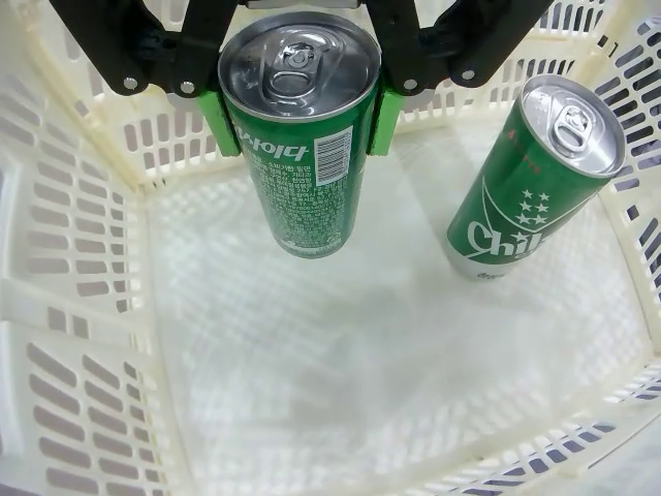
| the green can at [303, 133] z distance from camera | 10.6 cm |
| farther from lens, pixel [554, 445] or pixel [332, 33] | pixel [554, 445] |
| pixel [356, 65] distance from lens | 10.9 cm |
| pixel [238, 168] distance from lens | 26.3 cm |
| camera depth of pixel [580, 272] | 23.6 cm |
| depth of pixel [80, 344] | 13.7 cm |
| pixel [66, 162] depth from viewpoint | 15.4 cm |
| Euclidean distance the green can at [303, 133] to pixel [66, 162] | 13.5 cm |
